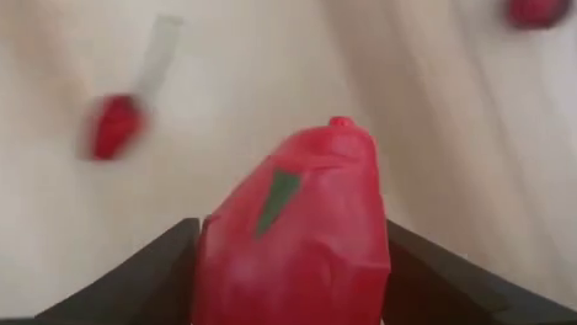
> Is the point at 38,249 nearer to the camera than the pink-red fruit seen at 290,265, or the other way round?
the pink-red fruit seen at 290,265
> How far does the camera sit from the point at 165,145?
about 6.7in
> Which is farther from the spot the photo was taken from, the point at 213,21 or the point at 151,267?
the point at 213,21
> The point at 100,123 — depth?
about 6.5in
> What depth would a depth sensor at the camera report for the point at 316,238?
about 3.4in
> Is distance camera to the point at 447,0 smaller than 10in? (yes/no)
yes
